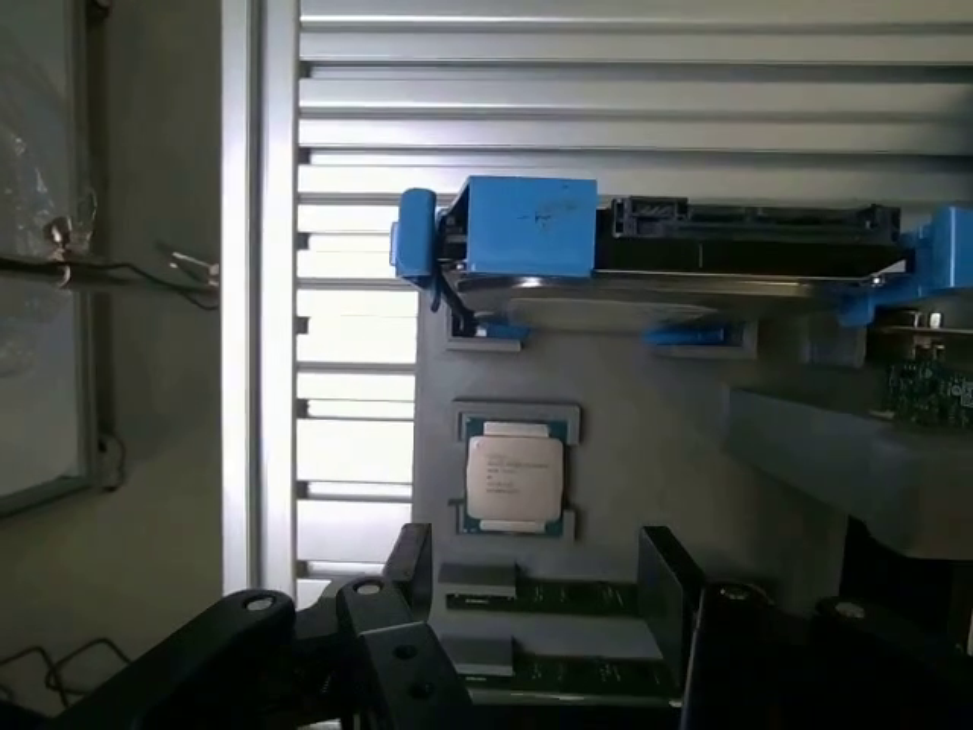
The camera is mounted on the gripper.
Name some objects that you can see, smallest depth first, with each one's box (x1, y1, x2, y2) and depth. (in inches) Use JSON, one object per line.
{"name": "green circuit board", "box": [883, 360, 973, 430], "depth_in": 9.0}
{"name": "green circuit board", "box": [445, 576, 639, 617], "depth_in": 10.5}
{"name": "green circuit board", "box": [464, 652, 680, 701], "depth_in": 10.8}

